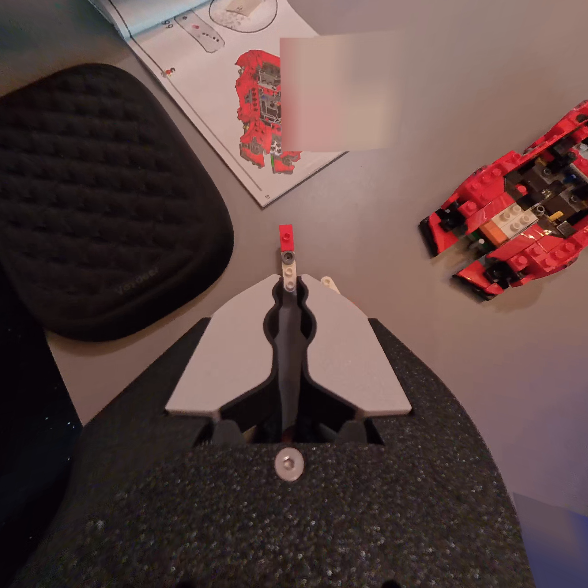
How far from the camera would you say the spot at pixel <25, 22> is?
a) 10.2 centimetres
b) 19.8 centimetres
b

How far from the camera would you say the spot at pixel <75, 258> is?
a) 26.1 centimetres
b) 7.2 centimetres
c) 13.7 centimetres
c

How far from the camera would you say the spot at pixel <412, 248> is?
a) 29.3 centimetres
b) 16.1 centimetres
b

How far from the camera would you say the spot at pixel <380, 195> is?
a) 16.9 centimetres
b) 28.0 centimetres
a

How far from the camera would you say the spot at pixel <374, 284> is?
a) 8.7 centimetres
b) 15.5 centimetres
b

